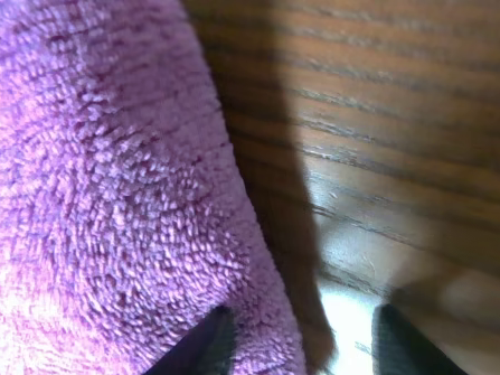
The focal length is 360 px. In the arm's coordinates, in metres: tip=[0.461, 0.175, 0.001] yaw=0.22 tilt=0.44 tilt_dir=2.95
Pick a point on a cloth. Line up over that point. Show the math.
Cloth: pixel (105, 244)
Where the gripper would land: (305, 324)
Gap right in the image ≈ -0.040 m
Gap up in the image ≈ 0.026 m
Image right, in the arm's axes = (cos(yaw), sin(yaw)) = (cos(0.22), sin(0.22)) = (0.976, 0.218)
Image up, in the arm's axes = (-sin(yaw), cos(yaw)) = (-0.218, 0.976)
Move = gap right × image right + gap up × image up = -0.040 × (0.976, 0.218) + 0.026 × (-0.218, 0.976) = (-0.045, 0.017) m
New position = tip + move = (0.461, 0.175) + (-0.045, 0.017) = (0.416, 0.192) m
Distance to move = √((-0.045)² + 0.017²) = 0.048 m
Lined up before the move (within 0.02 m)? 0.048 ≥ 0.02, so no
